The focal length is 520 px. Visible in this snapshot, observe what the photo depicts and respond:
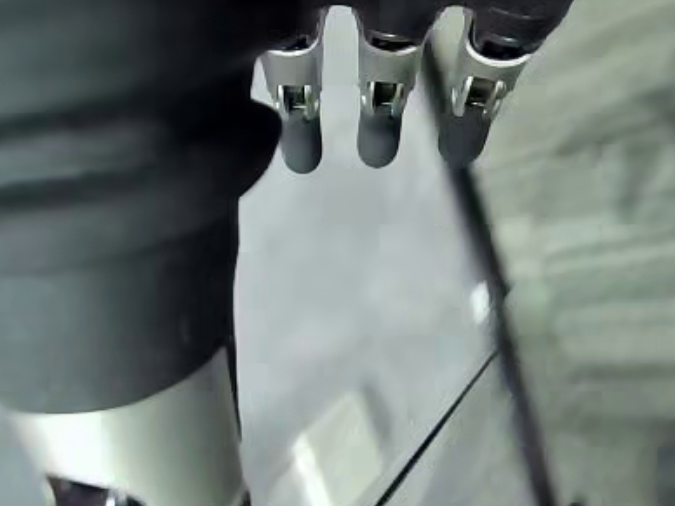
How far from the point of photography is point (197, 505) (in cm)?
7.6

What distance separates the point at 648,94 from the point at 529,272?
251mm

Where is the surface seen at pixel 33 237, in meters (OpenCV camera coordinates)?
(-0.027, -0.002, 0.050)

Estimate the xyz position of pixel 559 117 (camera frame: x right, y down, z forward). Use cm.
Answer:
(25.2, -15.4, 57.9)

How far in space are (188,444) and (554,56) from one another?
23.68 inches

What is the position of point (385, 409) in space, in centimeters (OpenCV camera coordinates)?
(4.8, 15.5, 53.3)

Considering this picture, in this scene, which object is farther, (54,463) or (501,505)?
(501,505)

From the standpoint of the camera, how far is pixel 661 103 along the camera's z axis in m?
0.516

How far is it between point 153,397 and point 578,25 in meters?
0.603

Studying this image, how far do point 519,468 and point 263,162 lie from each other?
78.1 centimetres

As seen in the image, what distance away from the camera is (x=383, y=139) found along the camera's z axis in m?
0.160

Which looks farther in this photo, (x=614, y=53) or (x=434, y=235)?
(x=434, y=235)

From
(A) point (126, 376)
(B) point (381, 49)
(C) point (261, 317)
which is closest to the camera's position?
(A) point (126, 376)

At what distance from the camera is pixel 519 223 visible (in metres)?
0.655

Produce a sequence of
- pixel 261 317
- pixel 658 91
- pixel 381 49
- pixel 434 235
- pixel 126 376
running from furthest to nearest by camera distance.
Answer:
pixel 434 235
pixel 658 91
pixel 261 317
pixel 381 49
pixel 126 376

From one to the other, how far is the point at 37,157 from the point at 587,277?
0.670m

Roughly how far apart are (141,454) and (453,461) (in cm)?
60.3

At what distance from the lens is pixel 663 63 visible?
502 mm

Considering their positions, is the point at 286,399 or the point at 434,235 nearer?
the point at 286,399

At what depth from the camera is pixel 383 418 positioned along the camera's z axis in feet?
1.732

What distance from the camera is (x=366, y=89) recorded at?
143 millimetres

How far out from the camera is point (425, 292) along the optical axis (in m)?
0.622

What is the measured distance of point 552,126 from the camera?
1.926 ft
